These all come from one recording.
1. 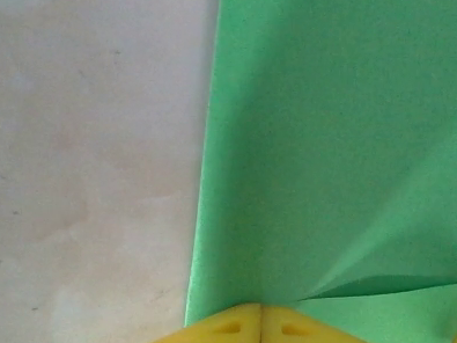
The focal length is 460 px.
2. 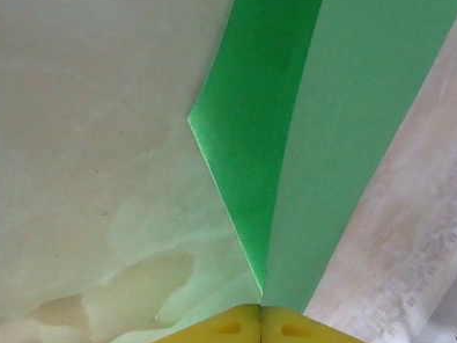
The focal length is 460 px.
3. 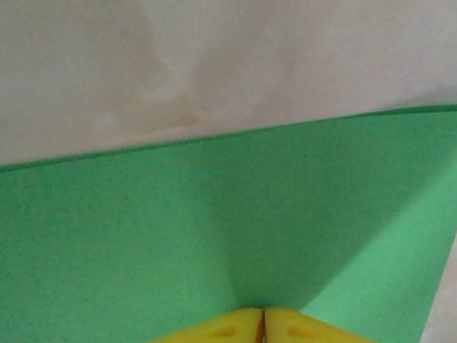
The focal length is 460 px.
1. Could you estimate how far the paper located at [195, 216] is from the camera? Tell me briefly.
7.3 cm, roughly.
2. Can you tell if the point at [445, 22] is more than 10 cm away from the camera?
no
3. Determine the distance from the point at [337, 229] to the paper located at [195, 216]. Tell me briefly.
Somewhere around 3.1 cm.
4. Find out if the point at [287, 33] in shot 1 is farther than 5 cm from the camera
yes
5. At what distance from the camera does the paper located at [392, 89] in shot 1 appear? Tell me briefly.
About 9.0 cm.
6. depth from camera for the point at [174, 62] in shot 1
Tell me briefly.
That's 7.1 cm.
